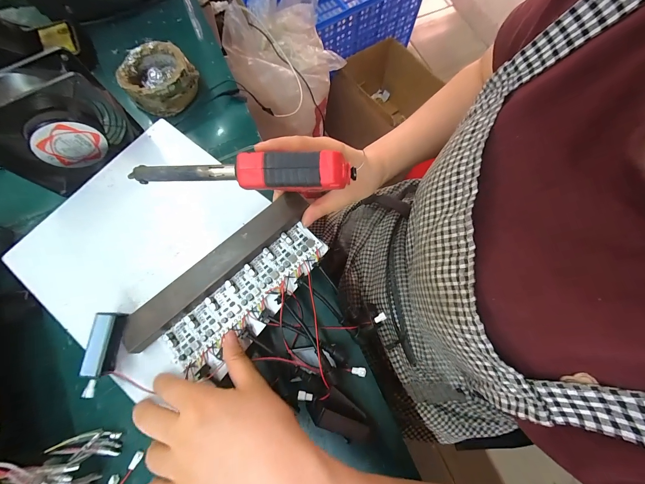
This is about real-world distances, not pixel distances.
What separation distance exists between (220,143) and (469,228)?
12.22 inches

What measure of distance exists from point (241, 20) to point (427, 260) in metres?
0.635

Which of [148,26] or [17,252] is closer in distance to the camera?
[17,252]

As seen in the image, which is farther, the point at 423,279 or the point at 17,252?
the point at 17,252

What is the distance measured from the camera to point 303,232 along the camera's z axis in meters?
0.284

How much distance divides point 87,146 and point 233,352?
27.1 cm

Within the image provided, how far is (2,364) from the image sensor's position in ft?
0.853

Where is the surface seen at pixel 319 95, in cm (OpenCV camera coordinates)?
(-0.7, -39.3, 73.1)

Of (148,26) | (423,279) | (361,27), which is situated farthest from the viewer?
(361,27)

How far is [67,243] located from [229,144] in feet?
0.674

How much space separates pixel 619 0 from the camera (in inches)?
5.75

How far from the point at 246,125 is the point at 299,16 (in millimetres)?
474

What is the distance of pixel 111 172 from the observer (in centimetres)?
30.3

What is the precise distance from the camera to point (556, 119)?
0.529 feet

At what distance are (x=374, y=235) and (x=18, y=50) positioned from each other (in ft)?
1.704

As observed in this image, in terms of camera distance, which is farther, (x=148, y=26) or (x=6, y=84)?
(x=148, y=26)

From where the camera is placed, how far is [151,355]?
0.253 metres

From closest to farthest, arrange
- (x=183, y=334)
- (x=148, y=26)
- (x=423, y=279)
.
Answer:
(x=423, y=279) < (x=183, y=334) < (x=148, y=26)

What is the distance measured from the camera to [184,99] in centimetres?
35.7

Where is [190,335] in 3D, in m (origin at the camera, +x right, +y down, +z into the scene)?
(-0.123, 0.087, 0.255)

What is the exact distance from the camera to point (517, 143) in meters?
0.175

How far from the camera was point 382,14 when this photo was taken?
0.938m

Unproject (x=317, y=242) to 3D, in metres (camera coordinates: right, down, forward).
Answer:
(-0.005, 0.000, 0.281)
